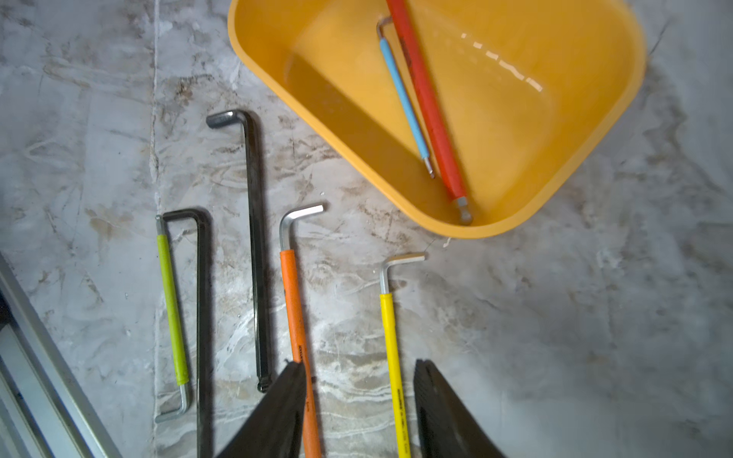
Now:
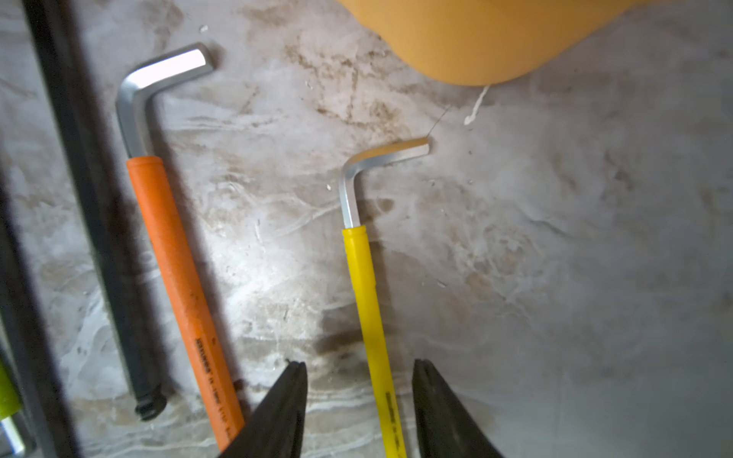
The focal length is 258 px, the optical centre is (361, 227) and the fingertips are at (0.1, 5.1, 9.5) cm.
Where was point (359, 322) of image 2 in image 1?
[385, 347]
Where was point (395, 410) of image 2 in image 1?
[402, 403]
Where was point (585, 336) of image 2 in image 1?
[513, 370]
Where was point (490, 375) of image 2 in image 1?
[459, 389]
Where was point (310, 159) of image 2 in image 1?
[366, 257]
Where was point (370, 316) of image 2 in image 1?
[392, 344]
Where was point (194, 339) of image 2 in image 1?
[297, 345]
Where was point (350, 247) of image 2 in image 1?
[383, 304]
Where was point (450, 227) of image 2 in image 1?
[436, 298]
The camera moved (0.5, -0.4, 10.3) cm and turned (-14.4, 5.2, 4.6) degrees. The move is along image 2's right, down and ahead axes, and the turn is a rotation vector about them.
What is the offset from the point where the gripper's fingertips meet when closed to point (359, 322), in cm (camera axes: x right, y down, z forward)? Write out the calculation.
Match in image 1: (385, 347)
Lens distortion: small, but non-square pixels can throw off triangulation
Estimated depth: about 10.8 cm
Right of the camera: about -0.1 cm
Down from the camera: about 3.7 cm
From the fingertips = (right, down, depth) - fingertips = (-0.1, 3.7, 10.8) - (0.1, 5.1, 9.5) = (-0.2, -1.4, 1.3) cm
Is that point where the fingertips would close? no
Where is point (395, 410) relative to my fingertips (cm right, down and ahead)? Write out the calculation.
Match in image 1: (402, 403)
Lens distortion: small
With the camera's turn undone = (402, 403) rotated by (14.4, -5.2, -4.6) degrees = (384, 317)
Disparity in y = 317 - 410 = -93 px
Pixels from centre = 317 - 227 = 90 px
Depth = (focal length * move down - pixels from centre * move ahead) / disparity = (258 * (-0.4) - 90 * 10.3) / (-93) = (-103.2 - 927) / (-93) = -1030.2 / (-93) = 11.1 cm
Right of the camera: about 1.5 cm
Down from the camera: about 7.4 cm
From the fingertips = (right, down, depth) - fingertips = (1.5, 7.4, 11.1) - (0.1, 5.1, 9.5) = (1.4, 2.3, 1.6) cm
Is that point where the fingertips would close? no
